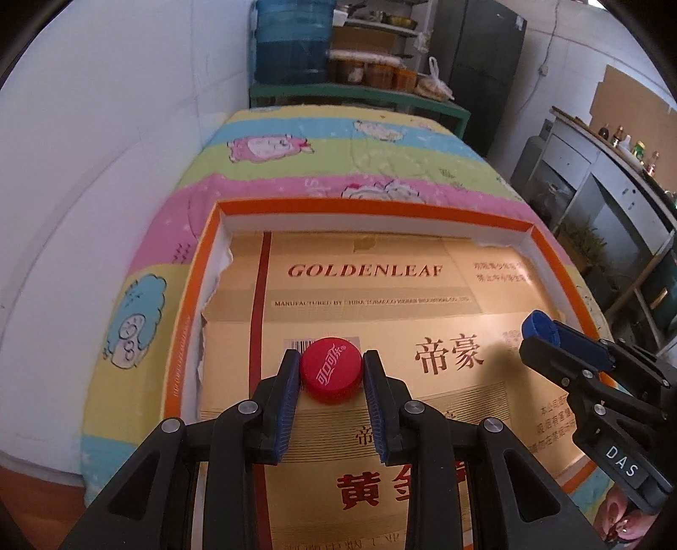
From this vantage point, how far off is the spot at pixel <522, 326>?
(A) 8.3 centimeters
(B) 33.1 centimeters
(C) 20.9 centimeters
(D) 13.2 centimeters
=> (D) 13.2 centimeters
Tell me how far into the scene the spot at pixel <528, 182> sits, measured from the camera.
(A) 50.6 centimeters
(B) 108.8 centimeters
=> (B) 108.8 centimeters
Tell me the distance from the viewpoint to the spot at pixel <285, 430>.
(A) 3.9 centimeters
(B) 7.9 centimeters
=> (B) 7.9 centimeters
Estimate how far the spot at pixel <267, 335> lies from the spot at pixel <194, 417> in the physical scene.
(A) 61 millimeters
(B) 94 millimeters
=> (A) 61 millimeters
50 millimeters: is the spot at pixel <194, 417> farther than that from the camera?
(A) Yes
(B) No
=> (A) Yes
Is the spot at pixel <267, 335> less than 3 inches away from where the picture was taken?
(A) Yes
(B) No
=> (B) No
